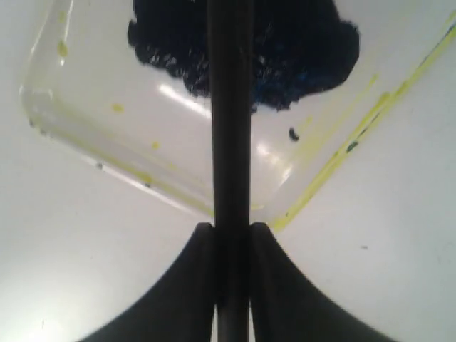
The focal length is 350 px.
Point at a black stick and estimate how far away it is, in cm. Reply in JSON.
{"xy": [231, 107], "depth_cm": 9.7}
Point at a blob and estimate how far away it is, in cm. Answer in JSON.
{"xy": [300, 50], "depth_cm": 20.2}
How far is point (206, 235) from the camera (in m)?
0.104
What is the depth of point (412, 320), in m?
0.278
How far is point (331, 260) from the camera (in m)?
0.266
